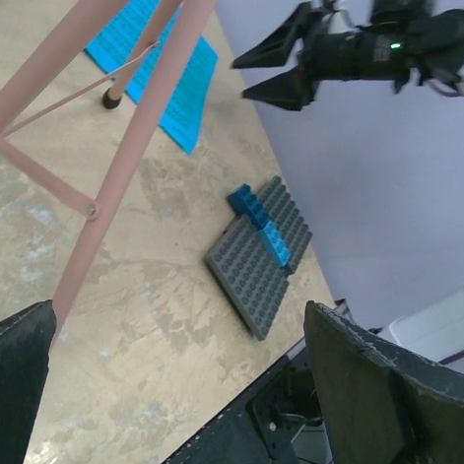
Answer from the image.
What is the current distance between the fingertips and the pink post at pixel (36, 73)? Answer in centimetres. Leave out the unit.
19.7
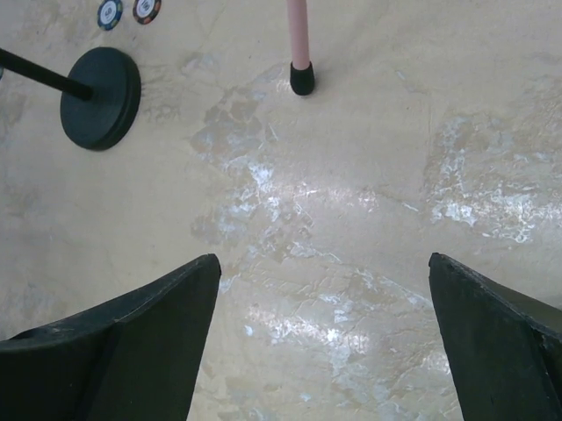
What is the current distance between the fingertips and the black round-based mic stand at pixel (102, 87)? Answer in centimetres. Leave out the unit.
38.4
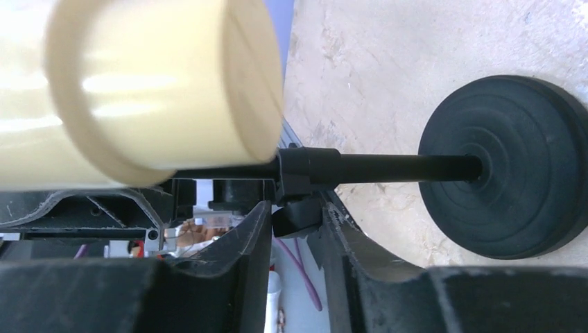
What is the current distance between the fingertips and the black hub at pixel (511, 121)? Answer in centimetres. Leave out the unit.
13.3
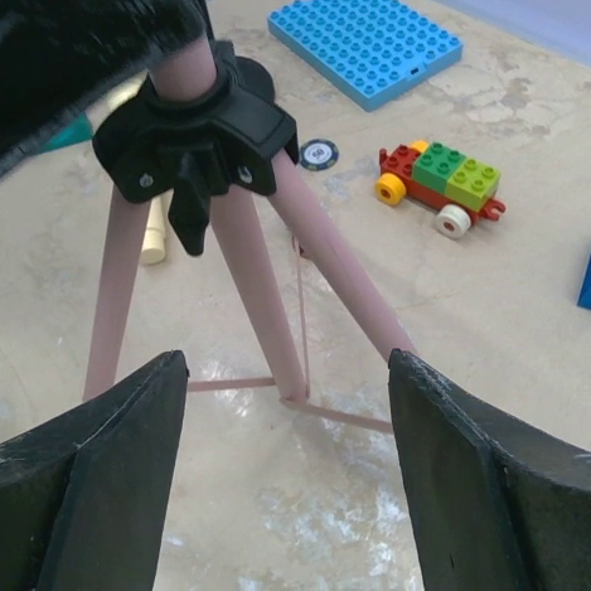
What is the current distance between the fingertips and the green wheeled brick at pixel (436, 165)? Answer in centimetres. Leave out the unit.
34.9
